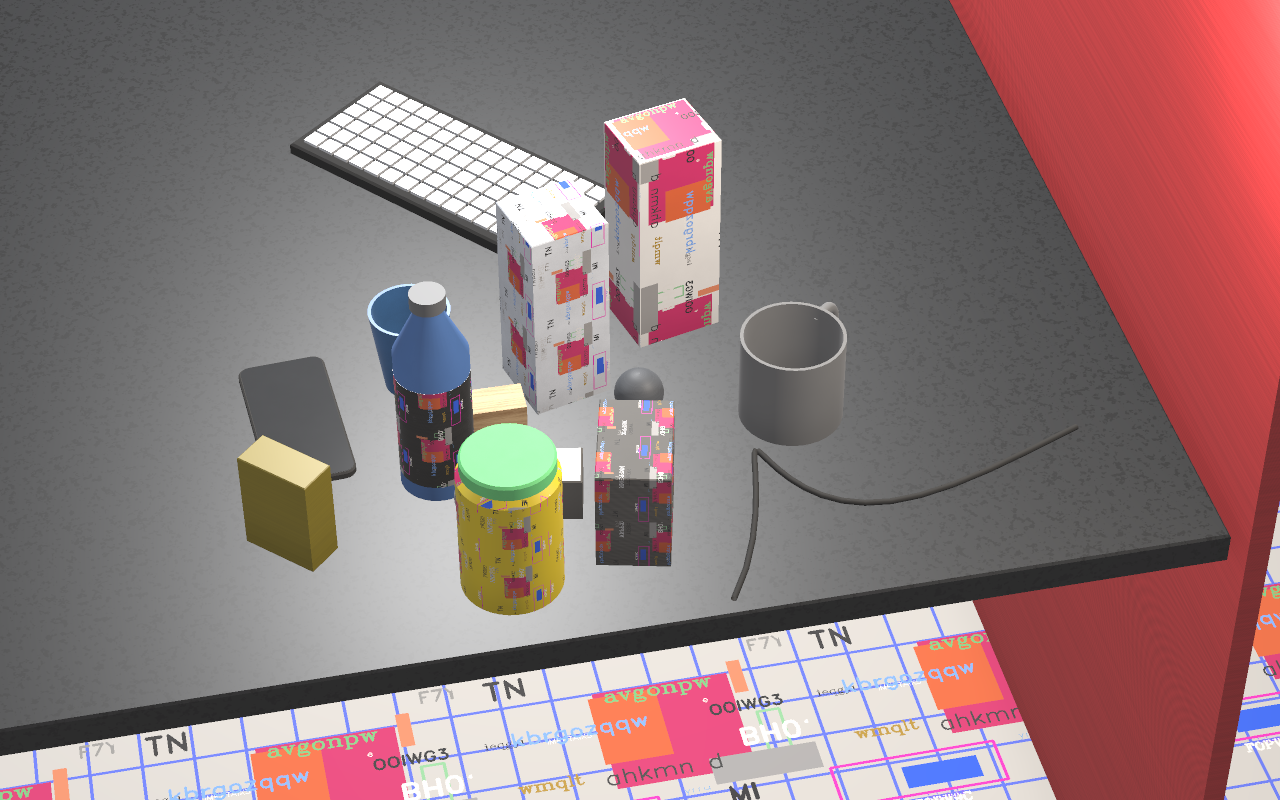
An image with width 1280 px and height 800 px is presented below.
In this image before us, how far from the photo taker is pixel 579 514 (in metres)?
2.509

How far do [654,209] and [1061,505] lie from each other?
16.71 inches

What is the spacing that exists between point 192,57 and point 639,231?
64.4cm

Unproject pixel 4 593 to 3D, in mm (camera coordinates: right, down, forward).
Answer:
(-513, 156, 2451)

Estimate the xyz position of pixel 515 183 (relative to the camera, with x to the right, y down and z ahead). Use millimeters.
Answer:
(-116, -202, 2830)

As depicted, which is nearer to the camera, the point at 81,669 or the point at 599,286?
the point at 81,669

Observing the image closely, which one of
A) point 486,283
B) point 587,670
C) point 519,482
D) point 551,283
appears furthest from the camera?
point 587,670

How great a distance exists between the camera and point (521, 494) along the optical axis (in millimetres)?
2342

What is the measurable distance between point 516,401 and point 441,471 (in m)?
0.109

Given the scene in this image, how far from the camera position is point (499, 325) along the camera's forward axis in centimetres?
270.2

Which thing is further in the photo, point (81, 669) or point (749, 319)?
point (749, 319)

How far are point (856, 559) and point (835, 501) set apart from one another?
0.068 m

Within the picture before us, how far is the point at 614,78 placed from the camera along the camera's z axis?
298.5cm

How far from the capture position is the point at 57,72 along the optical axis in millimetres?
2995

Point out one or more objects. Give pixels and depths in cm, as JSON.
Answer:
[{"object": "ball", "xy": [639, 385], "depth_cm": 258.0}, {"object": "box", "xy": [634, 482], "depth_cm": 241.0}]

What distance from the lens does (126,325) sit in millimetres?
2703

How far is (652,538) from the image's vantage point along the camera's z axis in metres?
2.450

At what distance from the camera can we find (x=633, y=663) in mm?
3320
